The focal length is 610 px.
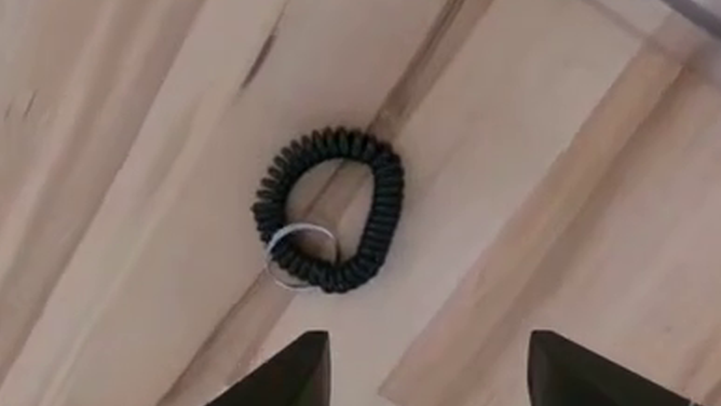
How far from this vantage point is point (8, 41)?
0.640ft

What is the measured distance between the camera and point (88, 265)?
0.691 feet

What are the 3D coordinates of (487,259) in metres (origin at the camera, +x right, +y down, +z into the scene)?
(0.042, 0.019, 0.197)

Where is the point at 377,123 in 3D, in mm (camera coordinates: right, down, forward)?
(5, -24, 190)

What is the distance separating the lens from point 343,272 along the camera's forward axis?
0.633ft

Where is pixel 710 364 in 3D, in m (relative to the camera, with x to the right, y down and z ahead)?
(0.119, 0.055, 0.197)

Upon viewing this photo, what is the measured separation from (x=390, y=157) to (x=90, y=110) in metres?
0.098

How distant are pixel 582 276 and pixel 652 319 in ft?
0.095

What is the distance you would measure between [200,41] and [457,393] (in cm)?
14.4

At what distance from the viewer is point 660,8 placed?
0.573 ft

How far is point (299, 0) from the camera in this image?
184mm

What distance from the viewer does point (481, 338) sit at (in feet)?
0.666

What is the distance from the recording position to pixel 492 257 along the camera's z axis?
0.644 feet

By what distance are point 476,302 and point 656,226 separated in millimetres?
62

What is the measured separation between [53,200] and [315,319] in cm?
9.7

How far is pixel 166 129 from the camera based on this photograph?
19.7 centimetres

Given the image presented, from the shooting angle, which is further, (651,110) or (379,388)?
(379,388)

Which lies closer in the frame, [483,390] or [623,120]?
[623,120]

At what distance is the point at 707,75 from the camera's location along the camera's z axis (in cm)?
17.7

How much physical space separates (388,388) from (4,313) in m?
0.142

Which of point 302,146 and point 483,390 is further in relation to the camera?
point 483,390
